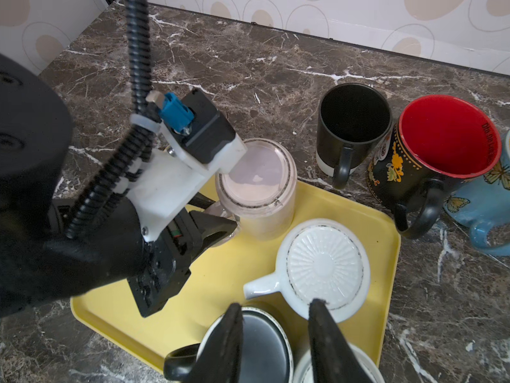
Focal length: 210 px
Operator: If this photo were rotated 180 degrees, would the blue connector end up left of centre?
Robot: no
Operator: To guide a person at the camera from the blue connector to the red-lined mug at (x=441, y=148), do I say go right or left?
Robot: right
Operator: Which half of the photo would a careless crop have to discard to lose the black mug at (x=354, y=118), right or left?
Robot: right
Operator: Suppose a depth sensor's output is colored so far things are bright and near things are dark. Which of the red-lined mug at (x=441, y=148) or the blue connector shows up darker?
Robot: the blue connector
Operator: Which way must the camera pan, left or right, for the red-lined mug at (x=441, y=148) to leave the frame without ever passing the middle?
Robot: left
